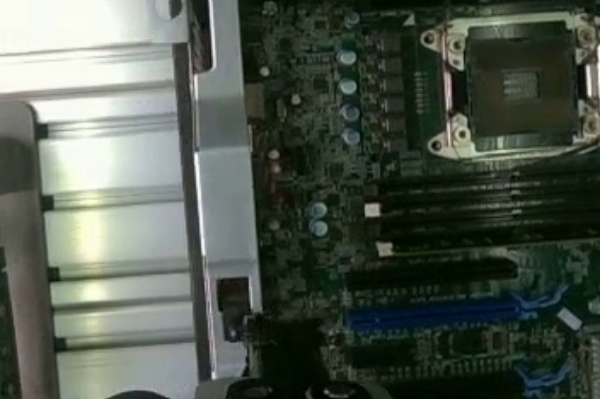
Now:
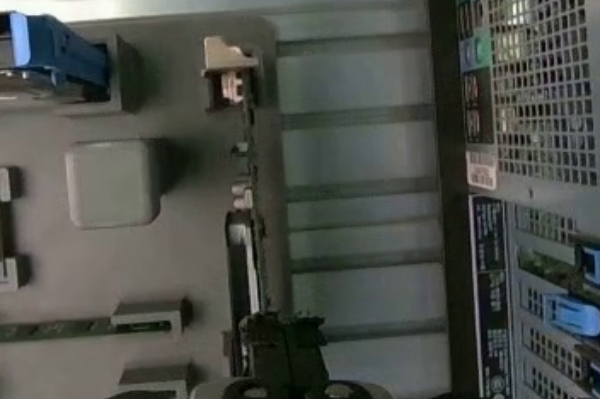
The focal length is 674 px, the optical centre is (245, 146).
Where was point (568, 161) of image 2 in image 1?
hidden
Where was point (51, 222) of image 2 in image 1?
out of view
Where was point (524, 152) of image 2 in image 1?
hidden
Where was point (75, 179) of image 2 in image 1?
out of view
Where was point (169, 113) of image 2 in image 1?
out of view
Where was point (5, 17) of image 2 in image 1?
out of view
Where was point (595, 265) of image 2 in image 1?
hidden
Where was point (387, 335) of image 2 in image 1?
out of view
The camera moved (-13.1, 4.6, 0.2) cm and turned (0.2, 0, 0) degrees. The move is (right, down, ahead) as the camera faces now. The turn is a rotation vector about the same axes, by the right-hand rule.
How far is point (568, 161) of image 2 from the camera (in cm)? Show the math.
Match in image 1: hidden, so can't triangulate
Depth: about 24.9 cm
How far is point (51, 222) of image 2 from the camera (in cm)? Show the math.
Match in image 1: out of view, so can't triangulate
Depth: about 36.1 cm
